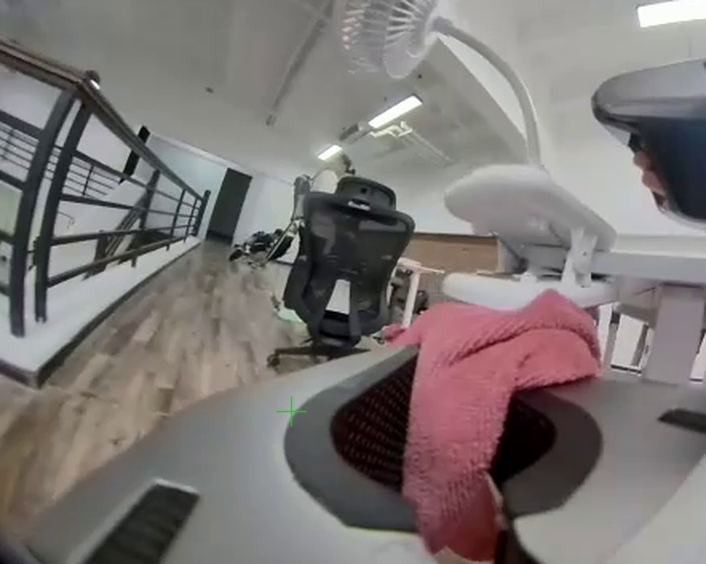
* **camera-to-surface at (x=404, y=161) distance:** 479cm.
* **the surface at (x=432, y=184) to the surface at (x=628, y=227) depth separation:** 268cm.
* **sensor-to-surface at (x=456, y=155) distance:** 355cm.
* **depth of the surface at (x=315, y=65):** 297cm.
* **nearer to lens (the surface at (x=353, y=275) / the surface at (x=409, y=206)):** The surface at (x=353, y=275).
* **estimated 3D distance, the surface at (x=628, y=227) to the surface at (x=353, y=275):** 270cm.
